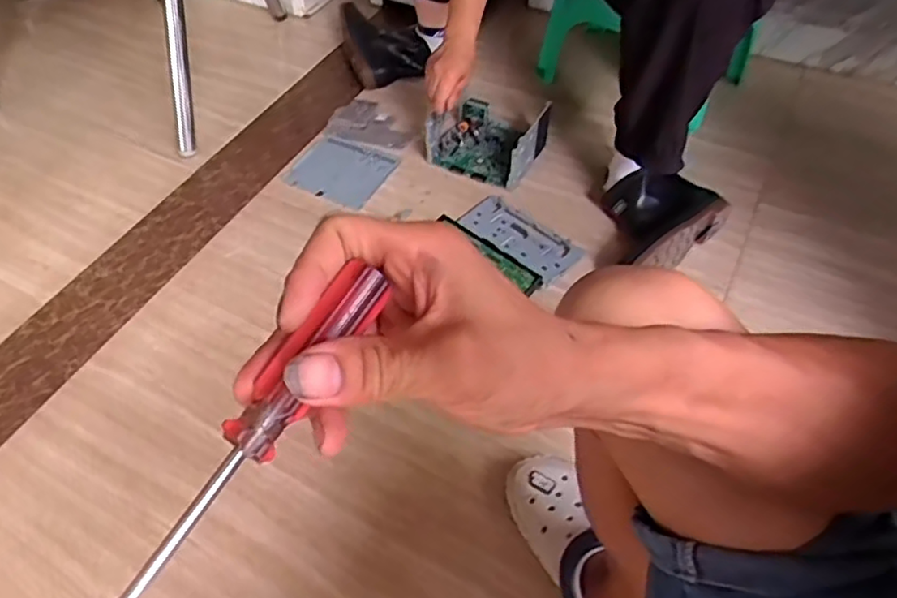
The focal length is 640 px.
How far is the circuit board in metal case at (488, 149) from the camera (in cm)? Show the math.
Opposite edges: (424, 142), (546, 142)
Physical size ≈ 22.9 cm
Apparent size = 546 - 424 = 122 px
Depth = focal length · physical size / apparent size = 640 · 22.9 / 122 = 120.1 cm
